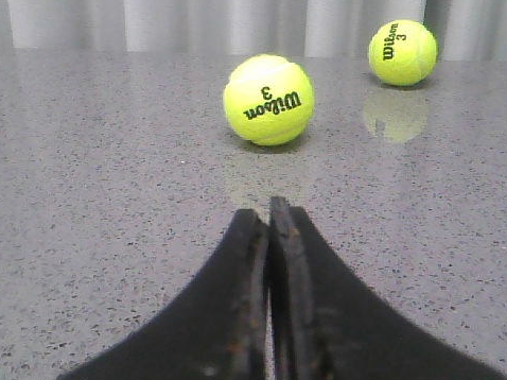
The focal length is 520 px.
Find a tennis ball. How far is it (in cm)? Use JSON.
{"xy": [268, 100], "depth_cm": 36.3}
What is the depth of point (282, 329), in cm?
9.6
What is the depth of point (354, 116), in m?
0.462
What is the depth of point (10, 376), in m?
0.197
